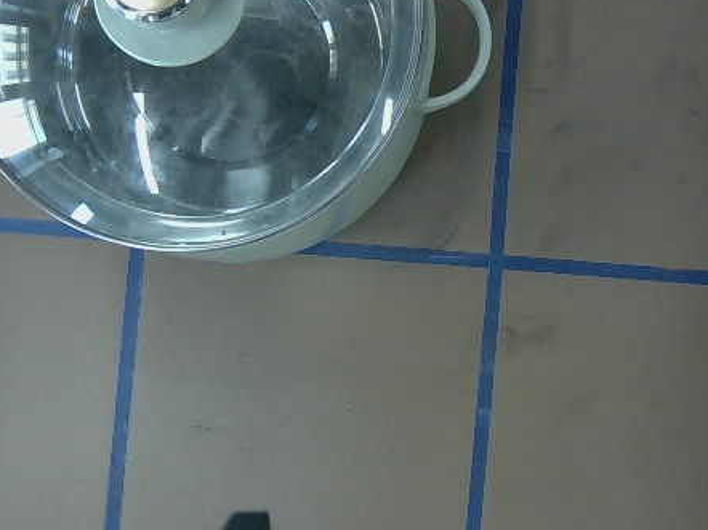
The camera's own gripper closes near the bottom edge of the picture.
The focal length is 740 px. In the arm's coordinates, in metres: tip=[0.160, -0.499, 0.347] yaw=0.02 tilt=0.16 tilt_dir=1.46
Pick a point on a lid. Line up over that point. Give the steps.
Lid: pixel (185, 40)
Where the gripper would land: (446, 366)
Offset right in the picture: about -0.121 m
Offset up in the picture: about 0.166 m
Picture right, in the arm's axes = (cos(yaw), sin(yaw)) = (cos(0.02), sin(0.02)) = (1.000, 0.020)
Picture up, in the arm's axes = (-sin(yaw), cos(yaw)) = (-0.020, 1.000)
Move = offset right * picture right + offset up * picture up = -0.121 * (1.000, 0.020) + 0.166 * (-0.020, 1.000) = (-0.124, 0.164) m
New position = tip + move = (0.160, -0.499) + (-0.124, 0.164) = (0.036, -0.335) m
Distance to move = sqrt((-0.124)^2 + 0.164^2) = 0.206 m
Lined up before moving (within 0.02 m)? 0.206 >= 0.02, so no
